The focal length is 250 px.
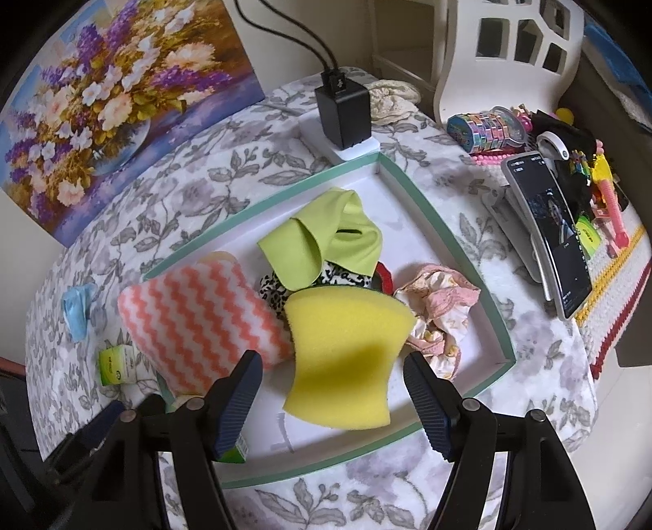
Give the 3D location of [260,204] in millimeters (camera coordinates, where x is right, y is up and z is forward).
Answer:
(-67, 80, 225)

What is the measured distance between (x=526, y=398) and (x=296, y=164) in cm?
34.6

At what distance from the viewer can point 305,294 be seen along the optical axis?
0.485 feet

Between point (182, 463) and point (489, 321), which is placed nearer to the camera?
point (182, 463)

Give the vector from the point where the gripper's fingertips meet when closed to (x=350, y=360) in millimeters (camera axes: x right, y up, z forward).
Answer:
(10, -5, 10)

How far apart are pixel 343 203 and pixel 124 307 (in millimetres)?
195

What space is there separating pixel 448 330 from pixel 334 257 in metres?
0.094

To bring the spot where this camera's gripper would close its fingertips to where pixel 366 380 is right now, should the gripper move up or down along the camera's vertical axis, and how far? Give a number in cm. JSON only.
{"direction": "down", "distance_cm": 1.8}

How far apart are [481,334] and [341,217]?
148 mm

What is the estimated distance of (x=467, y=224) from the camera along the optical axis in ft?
0.707

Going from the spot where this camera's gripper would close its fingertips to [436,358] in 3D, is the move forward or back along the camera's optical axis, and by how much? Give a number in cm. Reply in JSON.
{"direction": "forward", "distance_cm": 3.2}

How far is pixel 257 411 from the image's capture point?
0.191 m

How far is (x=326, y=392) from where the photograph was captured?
0.471ft

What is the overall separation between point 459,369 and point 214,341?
19.3 cm

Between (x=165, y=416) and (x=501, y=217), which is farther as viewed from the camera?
(x=501, y=217)

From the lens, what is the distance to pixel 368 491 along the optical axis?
156mm

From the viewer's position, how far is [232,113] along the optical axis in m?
0.339

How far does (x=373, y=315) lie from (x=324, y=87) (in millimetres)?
203

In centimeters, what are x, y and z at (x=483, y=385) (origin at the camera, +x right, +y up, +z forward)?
(11.2, -7.2, 14.9)

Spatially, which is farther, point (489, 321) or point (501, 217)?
point (501, 217)

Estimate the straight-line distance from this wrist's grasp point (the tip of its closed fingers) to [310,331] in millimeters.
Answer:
22

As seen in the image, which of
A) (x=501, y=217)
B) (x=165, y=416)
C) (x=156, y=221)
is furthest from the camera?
(x=156, y=221)

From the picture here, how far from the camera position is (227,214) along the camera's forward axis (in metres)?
0.264

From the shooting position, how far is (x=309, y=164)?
0.876ft

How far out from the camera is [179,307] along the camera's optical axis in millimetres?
165

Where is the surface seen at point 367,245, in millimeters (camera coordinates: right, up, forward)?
(26, 29, 171)

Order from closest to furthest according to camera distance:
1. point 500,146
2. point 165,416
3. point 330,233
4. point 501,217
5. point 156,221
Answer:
point 165,416 < point 330,233 < point 501,217 < point 500,146 < point 156,221
